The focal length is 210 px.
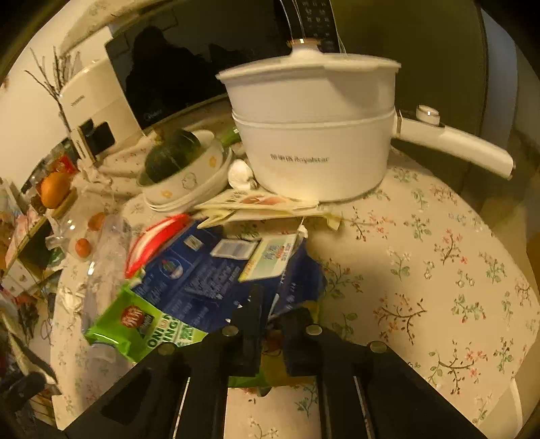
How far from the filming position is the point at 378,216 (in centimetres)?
23.3

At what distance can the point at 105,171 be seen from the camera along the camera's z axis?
381 millimetres

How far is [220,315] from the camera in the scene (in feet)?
0.464

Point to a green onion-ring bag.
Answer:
[135,328]

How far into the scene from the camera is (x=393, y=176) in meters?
0.273

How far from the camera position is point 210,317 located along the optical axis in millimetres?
140

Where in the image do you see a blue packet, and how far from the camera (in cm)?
(203,280), 17.5 cm

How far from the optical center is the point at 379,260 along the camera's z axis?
0.647ft

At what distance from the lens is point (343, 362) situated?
0.061m

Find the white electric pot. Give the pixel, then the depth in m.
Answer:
(314, 135), 0.182 m

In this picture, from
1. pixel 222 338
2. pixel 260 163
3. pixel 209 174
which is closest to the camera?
pixel 222 338

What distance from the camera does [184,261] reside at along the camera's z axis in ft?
0.625

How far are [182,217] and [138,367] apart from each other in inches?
8.92

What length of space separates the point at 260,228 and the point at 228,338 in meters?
0.182

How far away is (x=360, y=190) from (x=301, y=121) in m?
0.121

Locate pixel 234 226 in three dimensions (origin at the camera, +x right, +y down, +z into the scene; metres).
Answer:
(-0.046, -0.014, 0.256)

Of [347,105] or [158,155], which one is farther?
[158,155]

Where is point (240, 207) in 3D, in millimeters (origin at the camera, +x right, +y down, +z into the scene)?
(-38, -37, 248)

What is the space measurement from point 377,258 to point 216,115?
406 mm

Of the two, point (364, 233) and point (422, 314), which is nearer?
point (422, 314)
